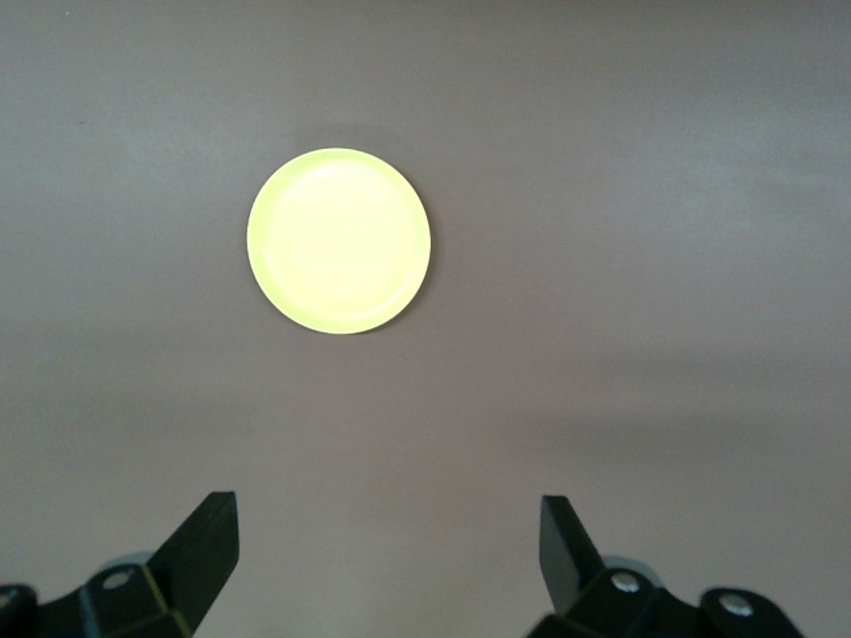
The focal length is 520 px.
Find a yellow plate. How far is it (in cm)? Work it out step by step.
Location: (338, 225)
Edge pixels: (247, 241), (430, 241)
Size in pixels = 430 - 247 = 183 px
Real size ≈ 18.5 cm
Depth = focal length * real size / size in pixels = 520 * 18.5 / 183 = 52.6 cm
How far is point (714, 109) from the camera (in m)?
0.504
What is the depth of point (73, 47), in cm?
50.6
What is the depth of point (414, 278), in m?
0.528
